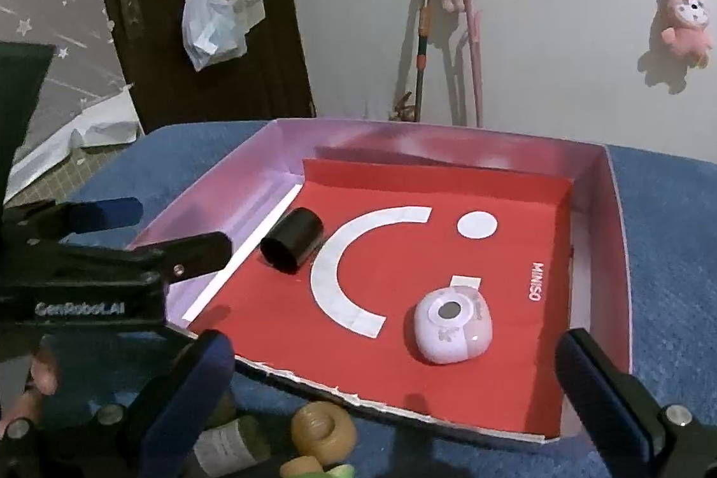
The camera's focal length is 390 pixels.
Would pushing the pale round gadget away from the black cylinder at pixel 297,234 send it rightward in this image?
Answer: Yes.
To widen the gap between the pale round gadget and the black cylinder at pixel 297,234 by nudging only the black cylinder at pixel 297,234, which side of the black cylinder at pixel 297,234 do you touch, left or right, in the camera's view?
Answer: Right.
